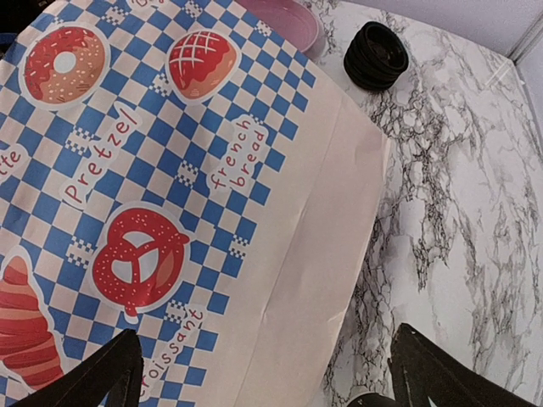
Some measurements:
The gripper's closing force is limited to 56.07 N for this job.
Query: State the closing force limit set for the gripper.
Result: The gripper's closing force is limited to 56.07 N.
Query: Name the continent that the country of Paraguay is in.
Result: South America
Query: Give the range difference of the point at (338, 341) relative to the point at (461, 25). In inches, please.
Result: -7 inches
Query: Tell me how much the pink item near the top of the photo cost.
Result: I can't tell what the pink item cost from a photo.
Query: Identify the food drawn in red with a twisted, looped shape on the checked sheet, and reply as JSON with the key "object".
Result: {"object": "pretzel"}
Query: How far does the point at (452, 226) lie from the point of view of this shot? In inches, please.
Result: 14 inches
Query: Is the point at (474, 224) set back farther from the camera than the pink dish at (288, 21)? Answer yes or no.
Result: no
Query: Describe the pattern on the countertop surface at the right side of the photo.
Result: It is white with dark, irregular marble-like veining.
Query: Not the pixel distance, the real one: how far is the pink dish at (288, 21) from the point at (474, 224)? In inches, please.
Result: 18 inches
